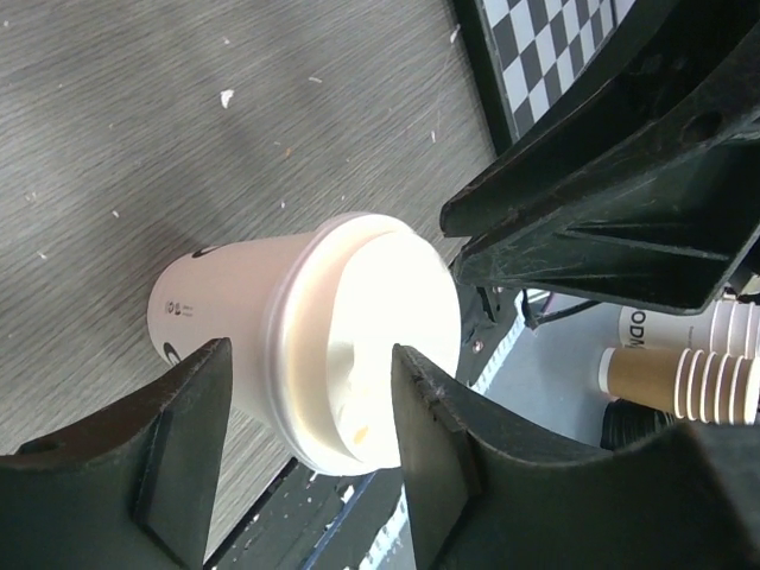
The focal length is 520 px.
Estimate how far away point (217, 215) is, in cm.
25.8
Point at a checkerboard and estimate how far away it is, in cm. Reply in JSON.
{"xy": [546, 35], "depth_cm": 46.4}
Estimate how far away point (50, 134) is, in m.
0.200
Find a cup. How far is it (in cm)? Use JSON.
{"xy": [337, 291], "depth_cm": 14.6}
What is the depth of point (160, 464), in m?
0.078
